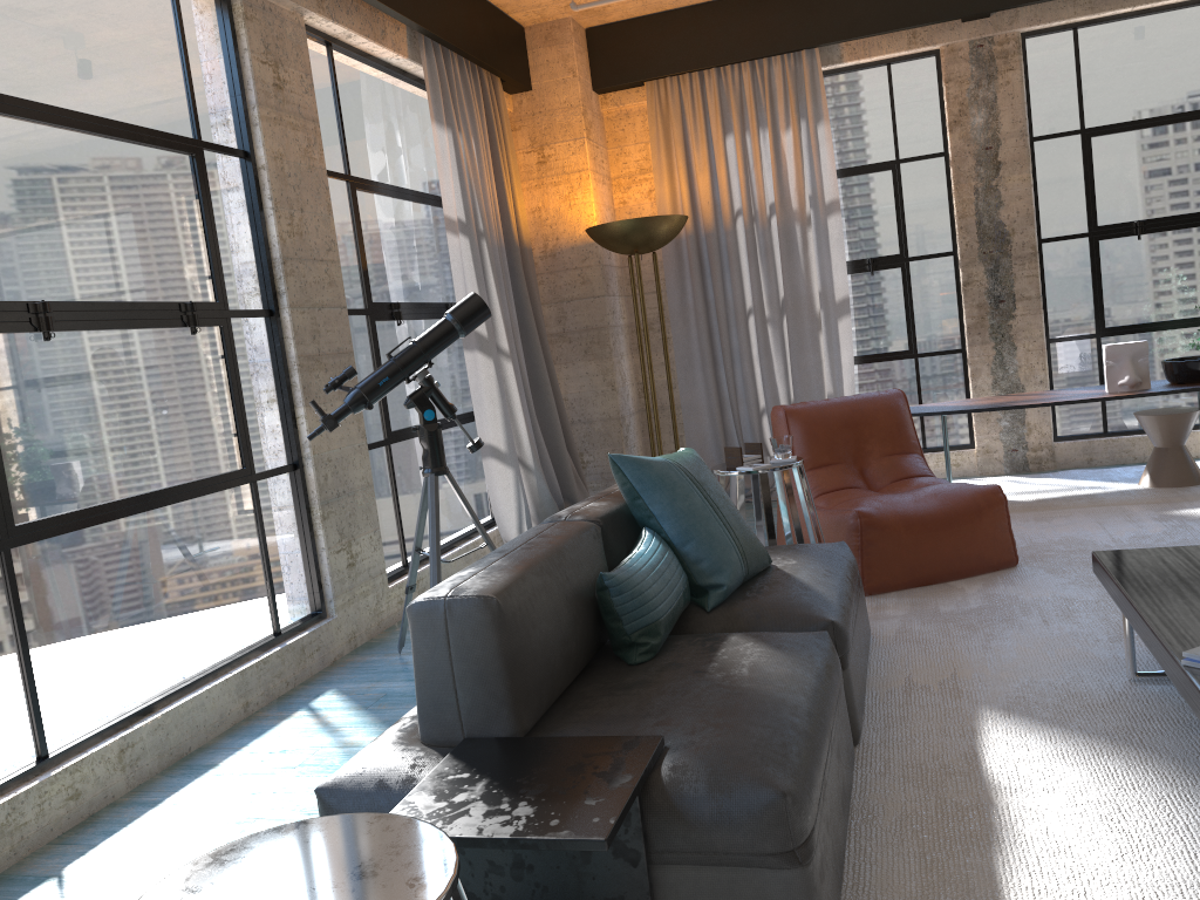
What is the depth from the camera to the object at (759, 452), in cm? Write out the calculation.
Edges: (724, 460), (790, 445)
True span parallel to the image plane ≈ 26.3 cm
Apparent span = √((790 − 724)² + (460 − 445)²) = 68 px
Focal length ≈ 1040 px
Depth = focal length × true span / apparent span = 1040 × 26.3 / 68 = 402.2 cm
